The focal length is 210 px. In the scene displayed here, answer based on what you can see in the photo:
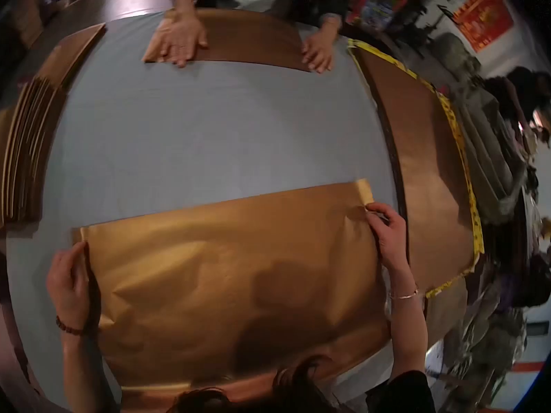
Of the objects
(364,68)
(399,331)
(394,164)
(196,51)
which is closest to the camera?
(399,331)

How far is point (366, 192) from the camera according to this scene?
14.01 inches

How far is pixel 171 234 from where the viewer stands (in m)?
0.255

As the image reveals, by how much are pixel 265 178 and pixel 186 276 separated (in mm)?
181

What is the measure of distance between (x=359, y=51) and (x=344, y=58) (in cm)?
10.1

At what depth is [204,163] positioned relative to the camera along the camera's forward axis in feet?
0.966

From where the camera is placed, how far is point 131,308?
0.216 m

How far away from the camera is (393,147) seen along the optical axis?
41.3cm

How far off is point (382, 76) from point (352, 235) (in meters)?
0.490

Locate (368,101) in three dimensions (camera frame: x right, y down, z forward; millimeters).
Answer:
(227, -248, 424)

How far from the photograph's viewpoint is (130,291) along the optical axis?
22.2 cm

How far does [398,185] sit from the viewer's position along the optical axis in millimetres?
402

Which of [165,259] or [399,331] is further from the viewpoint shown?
[399,331]

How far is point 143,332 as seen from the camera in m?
0.217

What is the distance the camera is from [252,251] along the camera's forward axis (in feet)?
0.937

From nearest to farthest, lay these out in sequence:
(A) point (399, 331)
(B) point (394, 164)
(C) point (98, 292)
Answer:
(C) point (98, 292)
(A) point (399, 331)
(B) point (394, 164)

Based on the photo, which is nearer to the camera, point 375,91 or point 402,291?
point 402,291

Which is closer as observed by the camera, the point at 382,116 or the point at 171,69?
the point at 171,69

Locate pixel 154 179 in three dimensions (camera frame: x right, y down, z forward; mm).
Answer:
(-177, -40, 274)

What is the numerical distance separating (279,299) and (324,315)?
3.33 inches

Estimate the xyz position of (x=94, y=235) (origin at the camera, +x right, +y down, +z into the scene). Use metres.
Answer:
(-0.252, 0.040, 0.212)

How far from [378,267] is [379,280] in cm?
2.4

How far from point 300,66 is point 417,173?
364 millimetres
